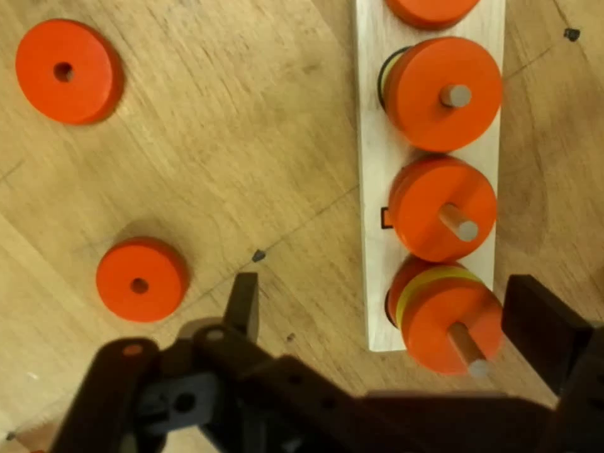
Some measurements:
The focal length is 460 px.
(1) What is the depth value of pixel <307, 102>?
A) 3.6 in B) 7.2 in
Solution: B)
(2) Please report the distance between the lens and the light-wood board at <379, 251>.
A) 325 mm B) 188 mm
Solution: B)
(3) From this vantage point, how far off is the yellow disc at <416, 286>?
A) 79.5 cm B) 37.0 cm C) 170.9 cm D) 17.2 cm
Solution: D)
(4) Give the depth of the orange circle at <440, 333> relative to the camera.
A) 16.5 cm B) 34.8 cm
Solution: A)
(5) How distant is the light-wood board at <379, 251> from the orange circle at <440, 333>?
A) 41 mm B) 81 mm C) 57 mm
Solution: A)
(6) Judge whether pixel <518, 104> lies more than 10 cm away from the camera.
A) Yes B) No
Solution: A)
